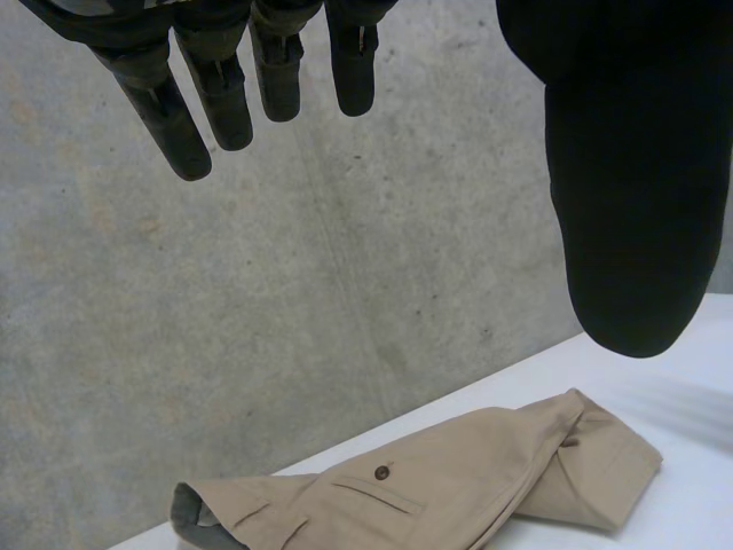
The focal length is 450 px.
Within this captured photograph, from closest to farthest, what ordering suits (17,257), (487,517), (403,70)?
(487,517) → (17,257) → (403,70)

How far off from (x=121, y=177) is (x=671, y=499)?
730mm

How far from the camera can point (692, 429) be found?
478 mm

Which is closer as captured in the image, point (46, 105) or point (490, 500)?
point (490, 500)

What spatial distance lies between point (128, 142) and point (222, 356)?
1.078 feet

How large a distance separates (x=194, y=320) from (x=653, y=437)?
0.595m

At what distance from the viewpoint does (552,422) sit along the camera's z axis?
1.397 ft

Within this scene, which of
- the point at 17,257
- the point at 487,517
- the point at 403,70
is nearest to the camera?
the point at 487,517

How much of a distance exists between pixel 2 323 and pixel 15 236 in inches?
4.50

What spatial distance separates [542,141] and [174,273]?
668 mm

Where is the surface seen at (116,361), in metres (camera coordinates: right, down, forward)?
(-0.348, 0.115, 0.619)

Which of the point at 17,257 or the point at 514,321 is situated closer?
the point at 17,257

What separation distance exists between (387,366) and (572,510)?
0.388 metres

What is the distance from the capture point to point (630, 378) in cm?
61.6

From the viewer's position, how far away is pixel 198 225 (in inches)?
25.53

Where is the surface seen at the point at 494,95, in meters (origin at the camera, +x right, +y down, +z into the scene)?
(0.223, -0.323, 0.789)

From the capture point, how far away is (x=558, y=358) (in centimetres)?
76.9

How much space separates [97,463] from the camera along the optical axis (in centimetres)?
61.5

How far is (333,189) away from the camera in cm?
70.7

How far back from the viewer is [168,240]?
63.7 centimetres

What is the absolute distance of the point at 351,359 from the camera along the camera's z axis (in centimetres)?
72.1

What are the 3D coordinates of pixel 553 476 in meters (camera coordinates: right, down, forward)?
(0.169, 0.179, 0.405)

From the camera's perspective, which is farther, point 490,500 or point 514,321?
point 514,321
